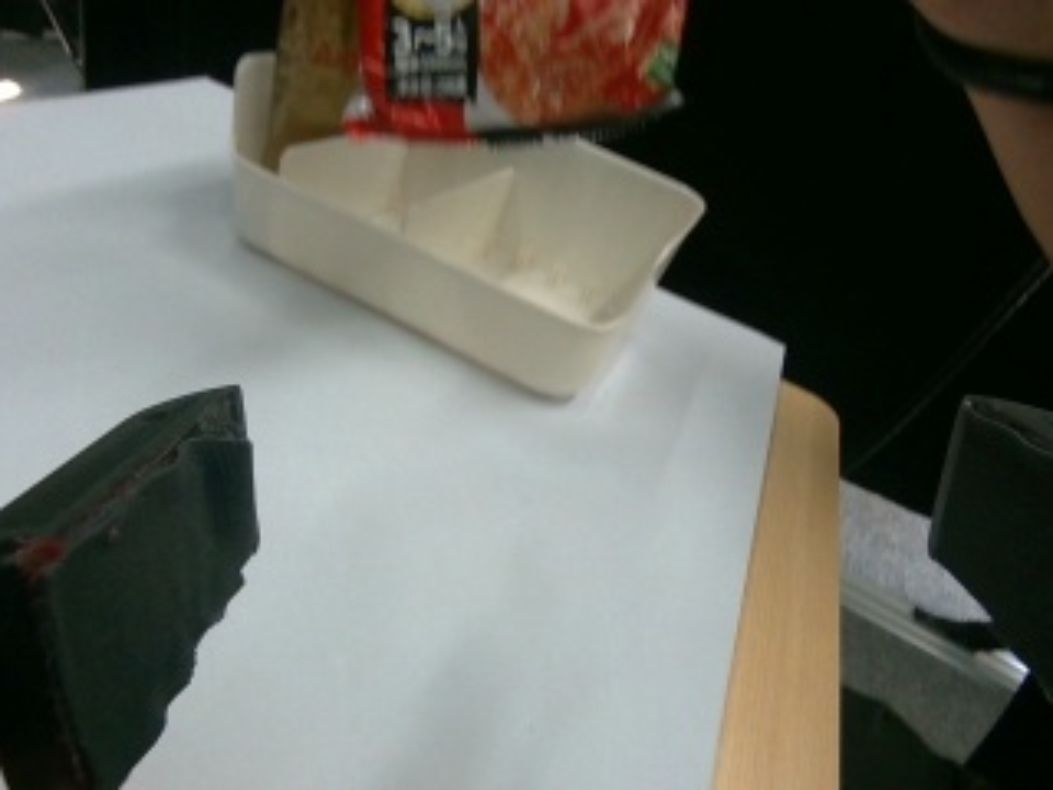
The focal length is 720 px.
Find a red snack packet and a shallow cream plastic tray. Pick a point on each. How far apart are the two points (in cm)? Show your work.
Red snack packet: pixel (485, 70), depth ≈ 27.9 cm
Shallow cream plastic tray: pixel (505, 245), depth ≈ 46.7 cm
Difference across the image ≈ 2.9 cm
Depth difference = 46.7 - 27.9 = 18.8 cm
Distance = √(difference across the image² + depth difference²) = √(2.9² + 18.8²) = 19.0 cm
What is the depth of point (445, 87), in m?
0.279
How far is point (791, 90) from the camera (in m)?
0.854
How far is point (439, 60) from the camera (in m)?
0.274
